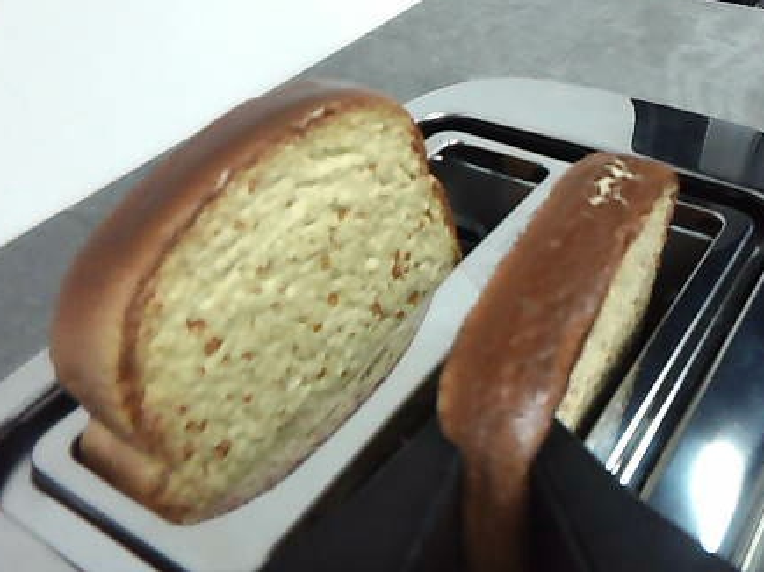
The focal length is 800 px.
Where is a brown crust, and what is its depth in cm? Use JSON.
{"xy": [100, 304], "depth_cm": 15.3}
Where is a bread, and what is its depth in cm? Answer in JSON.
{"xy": [245, 299], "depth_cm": 17.3}
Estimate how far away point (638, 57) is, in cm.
71.6
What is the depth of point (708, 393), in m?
0.168
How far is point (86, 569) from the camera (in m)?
0.148
